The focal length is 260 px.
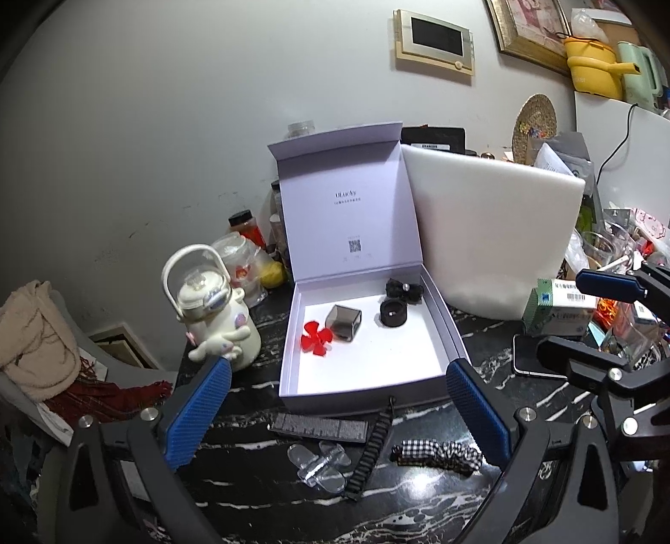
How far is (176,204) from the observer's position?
22.47 inches

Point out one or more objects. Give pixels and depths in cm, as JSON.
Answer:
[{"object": "white box floor", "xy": [371, 357], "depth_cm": 35.8}]

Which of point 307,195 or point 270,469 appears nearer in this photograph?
point 270,469

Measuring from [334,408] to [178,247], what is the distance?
60.0cm

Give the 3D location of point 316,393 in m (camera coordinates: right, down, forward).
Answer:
(-0.020, 0.133, 0.264)

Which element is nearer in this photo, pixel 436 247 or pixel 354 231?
pixel 436 247

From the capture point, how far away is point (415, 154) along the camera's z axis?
0.375 meters

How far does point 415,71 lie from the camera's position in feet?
1.623

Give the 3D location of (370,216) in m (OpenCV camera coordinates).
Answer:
(0.059, -0.094, 0.432)

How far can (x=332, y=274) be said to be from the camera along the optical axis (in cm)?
44.5

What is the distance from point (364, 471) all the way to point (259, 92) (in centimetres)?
70.0

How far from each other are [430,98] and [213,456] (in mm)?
853

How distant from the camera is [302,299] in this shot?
46.1 centimetres

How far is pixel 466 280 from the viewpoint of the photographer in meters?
0.377

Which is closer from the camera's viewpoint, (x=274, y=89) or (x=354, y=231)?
(x=354, y=231)

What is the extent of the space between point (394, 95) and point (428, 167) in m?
0.326

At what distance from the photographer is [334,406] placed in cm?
28.0

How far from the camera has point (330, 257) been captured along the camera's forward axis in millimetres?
442
